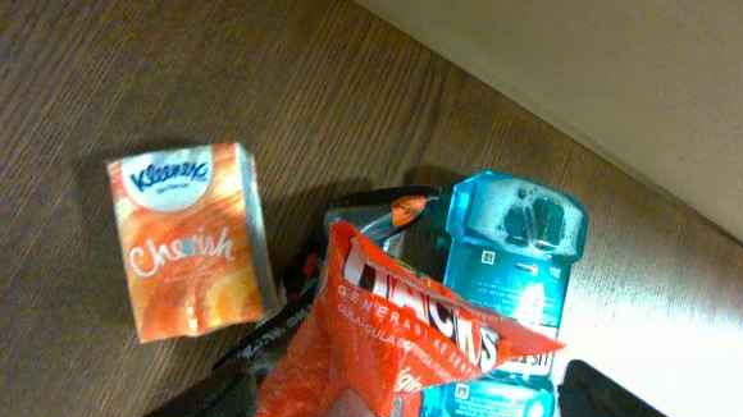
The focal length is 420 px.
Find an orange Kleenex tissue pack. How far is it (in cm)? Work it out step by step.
Position in the image: (183, 189)
Edges: (178, 150), (207, 332)
Apparent span = sqrt((207 - 178)^2 + (332 - 150)^2) = 184 px
Actual span: about 6.9 cm
Depth = focal length * actual span / apparent span = 420 * 6.9 / 184 = 15.8 cm
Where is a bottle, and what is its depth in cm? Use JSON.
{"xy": [516, 223], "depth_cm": 20.6}
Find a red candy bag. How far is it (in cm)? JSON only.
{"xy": [391, 339], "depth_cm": 12.2}
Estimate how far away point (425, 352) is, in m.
0.124
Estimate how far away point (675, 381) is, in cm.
28.3
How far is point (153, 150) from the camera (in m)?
0.189
